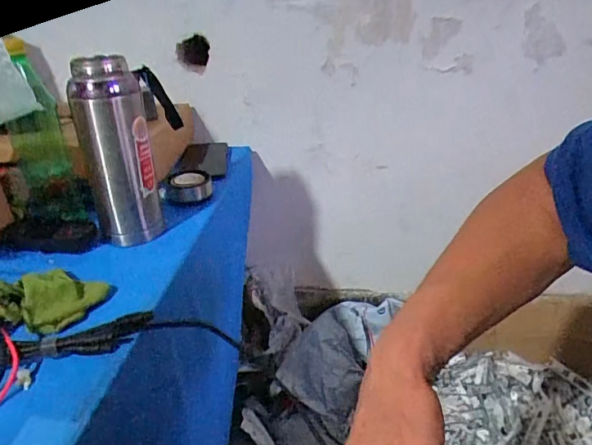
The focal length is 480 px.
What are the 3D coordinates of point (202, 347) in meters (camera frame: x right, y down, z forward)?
(-0.104, 0.139, 0.531)

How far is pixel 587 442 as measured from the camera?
2.798 feet

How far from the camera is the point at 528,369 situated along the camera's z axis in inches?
37.61

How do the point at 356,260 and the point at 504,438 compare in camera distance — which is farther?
the point at 356,260

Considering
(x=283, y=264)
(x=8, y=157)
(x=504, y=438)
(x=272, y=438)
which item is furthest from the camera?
(x=283, y=264)

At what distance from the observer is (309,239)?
1021 millimetres

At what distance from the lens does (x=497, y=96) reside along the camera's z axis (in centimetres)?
83.2

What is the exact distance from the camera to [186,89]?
1105 millimetres

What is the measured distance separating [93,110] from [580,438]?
0.956 m

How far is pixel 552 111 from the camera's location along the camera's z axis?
2.781 ft

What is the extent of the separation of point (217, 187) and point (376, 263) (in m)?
0.395

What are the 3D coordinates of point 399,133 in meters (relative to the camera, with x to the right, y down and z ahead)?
(0.191, -0.164, 0.884)

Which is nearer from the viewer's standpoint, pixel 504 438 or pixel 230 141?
pixel 504 438

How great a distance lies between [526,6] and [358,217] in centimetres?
47.2

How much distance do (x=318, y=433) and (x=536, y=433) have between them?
0.399 m

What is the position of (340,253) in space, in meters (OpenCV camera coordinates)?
(0.097, 0.067, 1.041)

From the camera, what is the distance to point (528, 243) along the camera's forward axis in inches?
13.61

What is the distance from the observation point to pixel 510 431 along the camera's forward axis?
84.6cm

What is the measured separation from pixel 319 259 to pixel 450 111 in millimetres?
408

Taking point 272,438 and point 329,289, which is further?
point 329,289

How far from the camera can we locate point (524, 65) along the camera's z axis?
31.53 inches

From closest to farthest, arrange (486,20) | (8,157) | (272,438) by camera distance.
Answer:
(8,157) → (486,20) → (272,438)

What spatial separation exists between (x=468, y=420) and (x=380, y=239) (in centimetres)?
38.3
